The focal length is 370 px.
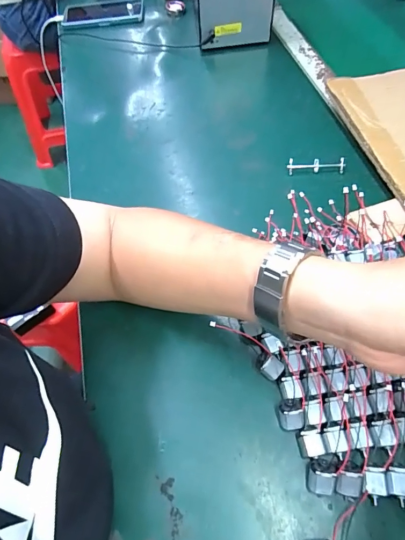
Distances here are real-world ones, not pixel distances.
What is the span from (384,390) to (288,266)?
0.189 m

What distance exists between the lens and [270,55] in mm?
657

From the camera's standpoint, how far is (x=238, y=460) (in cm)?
32.8

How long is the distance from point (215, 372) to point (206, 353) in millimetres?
20

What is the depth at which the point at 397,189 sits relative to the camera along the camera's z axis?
1.464ft

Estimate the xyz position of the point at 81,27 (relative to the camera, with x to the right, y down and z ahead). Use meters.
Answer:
(-0.243, -0.483, 0.722)

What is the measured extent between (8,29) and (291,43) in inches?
38.50

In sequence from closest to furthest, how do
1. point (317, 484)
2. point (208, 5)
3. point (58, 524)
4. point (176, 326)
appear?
1. point (58, 524)
2. point (317, 484)
3. point (176, 326)
4. point (208, 5)

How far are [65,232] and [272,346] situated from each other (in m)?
0.217

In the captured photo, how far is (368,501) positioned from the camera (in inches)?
11.91

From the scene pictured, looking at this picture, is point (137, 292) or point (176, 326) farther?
point (176, 326)

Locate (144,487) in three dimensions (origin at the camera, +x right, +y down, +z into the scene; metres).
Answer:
(-0.051, 0.185, 0.317)

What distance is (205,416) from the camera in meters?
0.345

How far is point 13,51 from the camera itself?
1.216m

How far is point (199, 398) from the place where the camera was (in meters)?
0.351

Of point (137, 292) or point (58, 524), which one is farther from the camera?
point (137, 292)

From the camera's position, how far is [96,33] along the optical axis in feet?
2.364

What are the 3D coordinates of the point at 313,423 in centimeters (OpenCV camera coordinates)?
(9.4, 13.1, 32.6)

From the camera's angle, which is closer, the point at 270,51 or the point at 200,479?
the point at 200,479

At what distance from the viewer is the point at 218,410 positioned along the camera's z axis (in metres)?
0.346

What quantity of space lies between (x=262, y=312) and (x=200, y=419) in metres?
0.145

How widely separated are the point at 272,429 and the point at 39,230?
25.8 centimetres

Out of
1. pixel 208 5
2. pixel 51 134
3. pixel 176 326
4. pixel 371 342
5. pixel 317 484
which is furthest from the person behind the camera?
pixel 51 134
